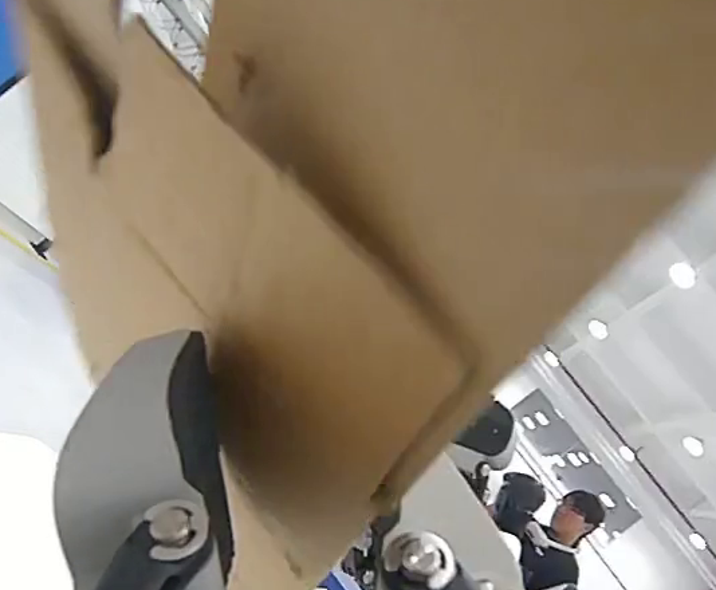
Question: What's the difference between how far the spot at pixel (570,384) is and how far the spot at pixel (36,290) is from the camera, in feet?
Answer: approx. 9 feet

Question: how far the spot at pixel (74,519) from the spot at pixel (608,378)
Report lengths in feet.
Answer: approx. 21 feet

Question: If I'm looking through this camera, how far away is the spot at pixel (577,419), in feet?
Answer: approx. 22 feet

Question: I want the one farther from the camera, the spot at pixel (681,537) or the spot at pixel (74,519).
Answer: the spot at pixel (681,537)

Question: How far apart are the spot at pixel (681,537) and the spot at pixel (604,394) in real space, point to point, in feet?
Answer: approx. 5 feet

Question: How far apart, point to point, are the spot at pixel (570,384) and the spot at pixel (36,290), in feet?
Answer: approx. 17 feet

